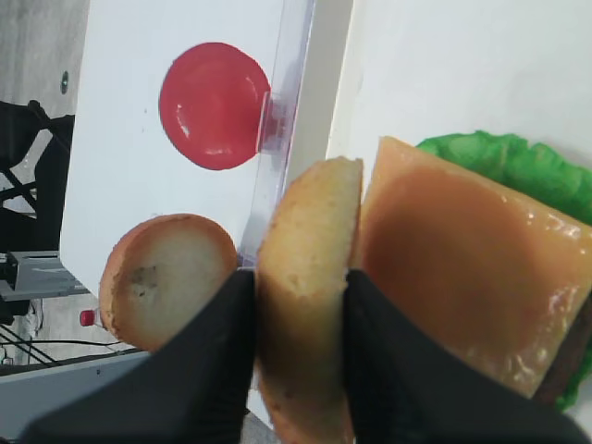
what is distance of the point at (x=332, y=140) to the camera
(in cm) 28.6 centimeters, roughly.
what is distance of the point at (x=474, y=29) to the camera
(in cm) 22.3 centimeters, roughly.
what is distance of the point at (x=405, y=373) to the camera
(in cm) 7.1 centimeters, roughly.
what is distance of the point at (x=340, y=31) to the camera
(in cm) 27.9 centimeters, roughly.
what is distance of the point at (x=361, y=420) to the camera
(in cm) 9.6 centimeters, roughly.
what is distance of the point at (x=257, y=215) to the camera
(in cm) 33.0 centimeters, roughly.
